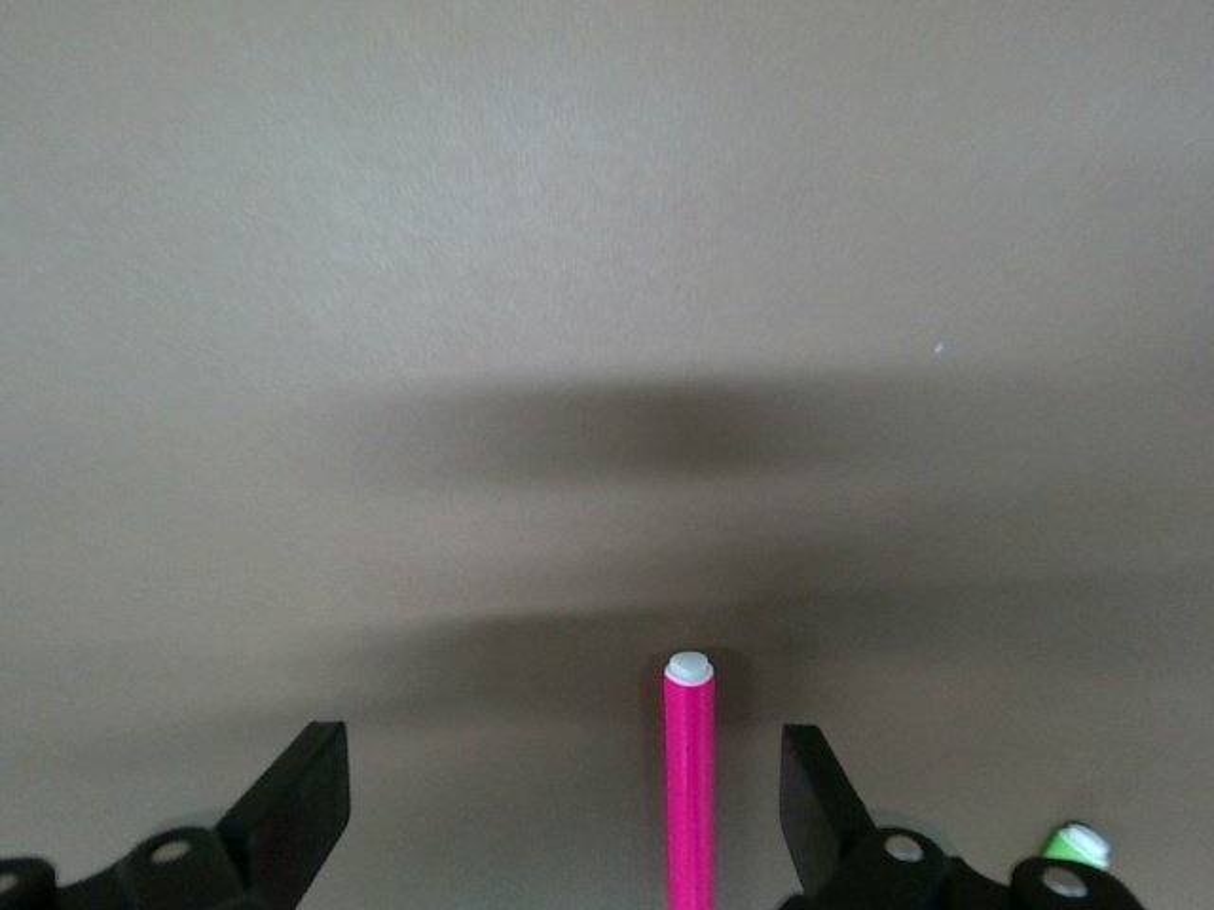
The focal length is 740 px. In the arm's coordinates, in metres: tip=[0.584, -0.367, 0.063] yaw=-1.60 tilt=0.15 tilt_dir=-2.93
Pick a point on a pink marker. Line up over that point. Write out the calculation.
Pink marker: pixel (689, 672)
Going straight down, the gripper lands at: (572, 606)
Error right in the picture ≈ 0.037 m
Error up in the picture ≈ -0.020 m
Picture right, in the arm's axes = (cos(yaw), sin(yaw)) = (cos(-1.60), sin(-1.60)) = (-0.029, -1.000)
Picture up, in the arm's axes = (-sin(yaw), cos(yaw)) = (1.000, -0.029)
Move = error right × picture right + error up × picture up = 0.037 × (-0.029, -1.000) + (-0.020) × (1.000, -0.029) = (-0.021, -0.036) m
Goal = tip + move = (0.584, -0.367) + (-0.021, -0.036) = (0.563, -0.403) m
Length of the move = √((-0.021)² + (-0.036)²) = 0.042 m
Lined up before the move (within 0.02 m)? 0.042 ≥ 0.02, so no
